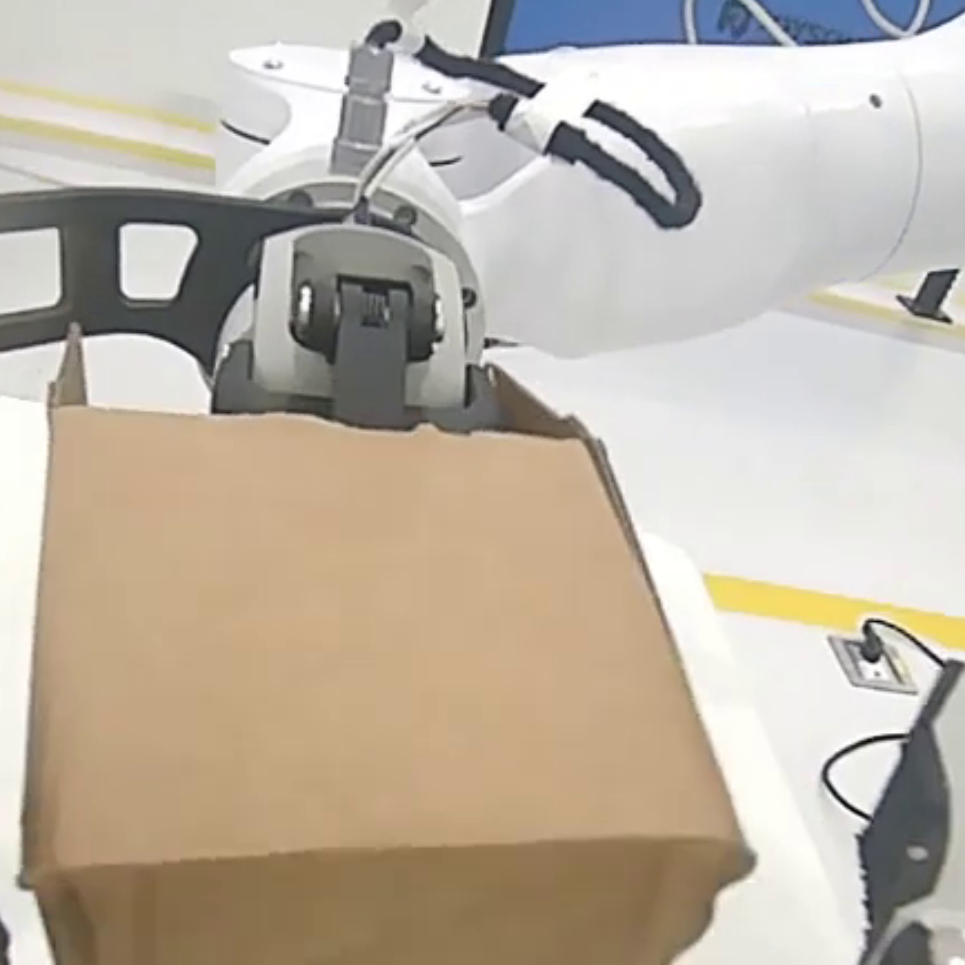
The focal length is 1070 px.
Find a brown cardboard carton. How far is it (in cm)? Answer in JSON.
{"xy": [379, 808], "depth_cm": 10.1}
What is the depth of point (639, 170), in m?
0.248
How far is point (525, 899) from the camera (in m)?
0.106
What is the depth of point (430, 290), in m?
0.174
